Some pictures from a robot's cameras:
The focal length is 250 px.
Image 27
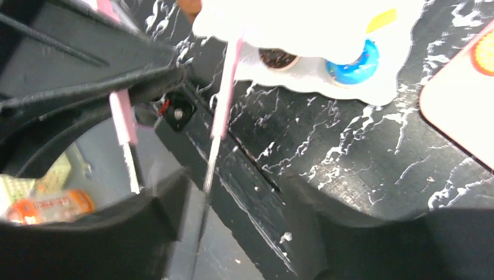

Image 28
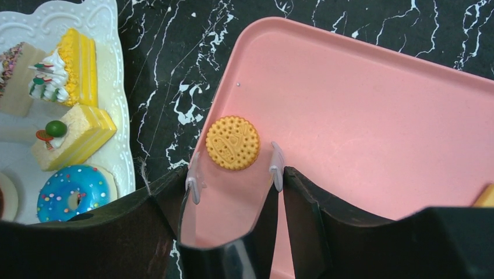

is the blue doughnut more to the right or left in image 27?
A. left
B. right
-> B
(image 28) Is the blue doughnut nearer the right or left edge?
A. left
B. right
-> A
